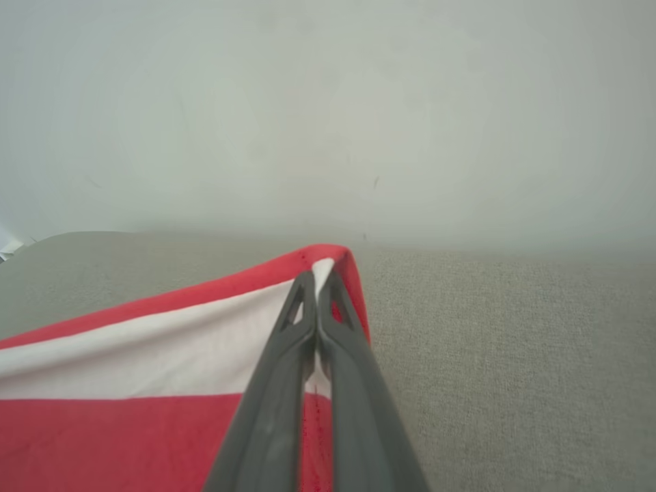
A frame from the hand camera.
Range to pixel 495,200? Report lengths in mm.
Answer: 411 millimeters
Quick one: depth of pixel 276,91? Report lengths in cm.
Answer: 43.8 centimeters
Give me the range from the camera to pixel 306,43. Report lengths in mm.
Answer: 394 millimeters
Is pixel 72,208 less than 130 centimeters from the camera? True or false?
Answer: true
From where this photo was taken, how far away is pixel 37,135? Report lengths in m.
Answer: 0.675 meters
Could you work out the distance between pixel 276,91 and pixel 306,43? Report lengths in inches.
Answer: 2.7 inches
